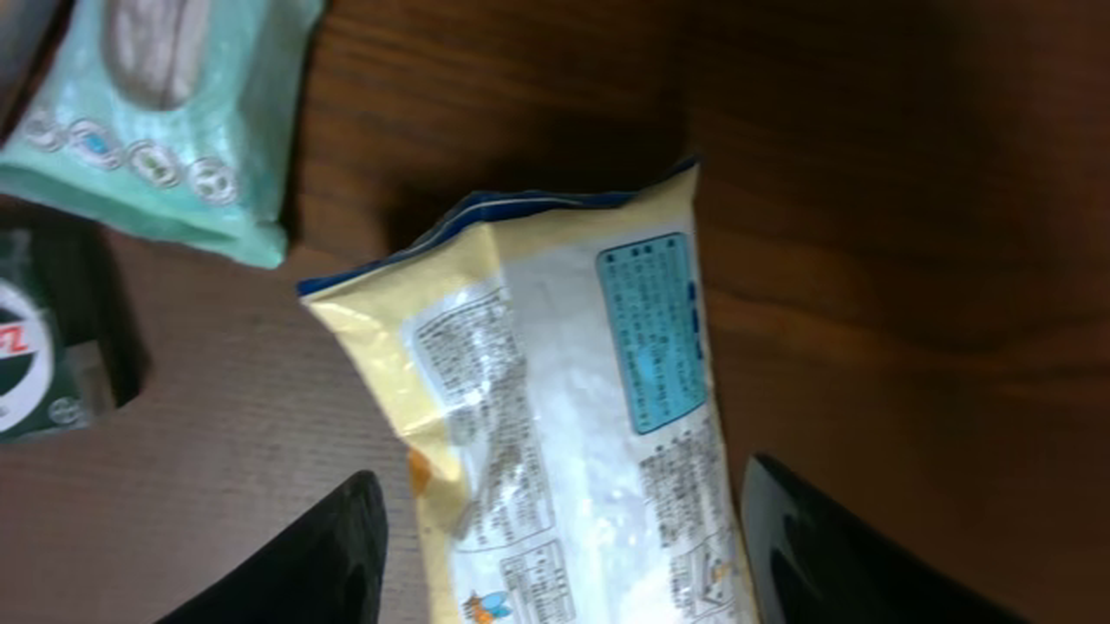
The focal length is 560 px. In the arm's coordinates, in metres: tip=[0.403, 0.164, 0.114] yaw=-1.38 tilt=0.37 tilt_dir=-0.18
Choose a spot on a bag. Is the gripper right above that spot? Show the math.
Bag: at (517, 330)
Where the gripper would land: (515, 404)
Gap right in the picture ~ 0.000 m
Gap up in the picture ~ 0.023 m
Picture right, in the arm's axes = (cos(yaw), sin(yaw)) = (cos(-1.38), sin(-1.38)) = (0.190, -0.982)
Picture up, in the arm's axes = (-sin(yaw), cos(yaw)) = (0.982, 0.190)
Move = gap right * picture right + gap up * picture up = 0.000 * (0.190, -0.982) + 0.023 * (0.982, 0.190) = (0.023, 0.004) m
Goal = tip + move = (0.403, 0.164) + (0.023, 0.004) = (0.426, 0.168) m
Distance to move = sqrt(0.023**2 + 0.004**2) = 0.023 m
Lined up (within 0.02 m)? 0.023 >= 0.02, so no
